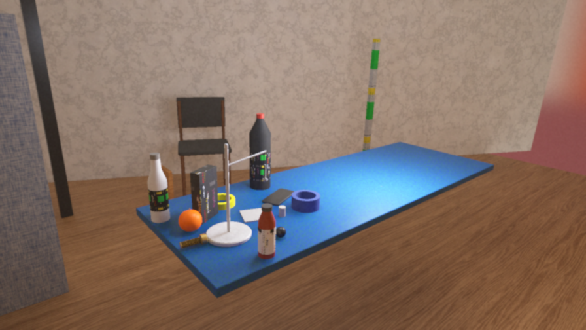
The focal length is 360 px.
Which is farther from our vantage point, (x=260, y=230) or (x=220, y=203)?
(x=220, y=203)

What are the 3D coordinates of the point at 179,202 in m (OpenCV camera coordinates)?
(-0.427, 0.141, 1.363)

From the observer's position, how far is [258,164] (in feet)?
4.80

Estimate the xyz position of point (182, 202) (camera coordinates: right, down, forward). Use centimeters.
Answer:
(-41.7, 14.2, 136.4)

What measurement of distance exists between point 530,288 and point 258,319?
160.4 cm

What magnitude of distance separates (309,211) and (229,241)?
34.4 cm

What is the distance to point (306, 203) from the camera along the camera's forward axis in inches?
51.07

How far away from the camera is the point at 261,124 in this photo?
1436 millimetres

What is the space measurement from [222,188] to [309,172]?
1.438 feet

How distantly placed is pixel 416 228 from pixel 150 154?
2.22 m

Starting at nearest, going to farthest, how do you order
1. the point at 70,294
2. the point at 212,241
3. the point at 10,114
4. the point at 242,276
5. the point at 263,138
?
the point at 242,276 < the point at 212,241 < the point at 263,138 < the point at 10,114 < the point at 70,294

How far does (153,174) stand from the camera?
3.820 feet

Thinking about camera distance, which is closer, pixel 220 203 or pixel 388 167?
pixel 220 203

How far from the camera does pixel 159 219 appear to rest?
1.20m

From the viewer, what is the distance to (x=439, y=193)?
158.0cm

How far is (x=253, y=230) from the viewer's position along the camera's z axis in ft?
3.87

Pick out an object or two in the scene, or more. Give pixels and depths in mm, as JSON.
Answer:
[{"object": "bottle", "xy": [266, 233], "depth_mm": 995}, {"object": "phone", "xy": [278, 197], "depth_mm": 1416}, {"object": "bolt", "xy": [195, 241], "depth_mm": 1065}]

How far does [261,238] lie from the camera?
1.00m
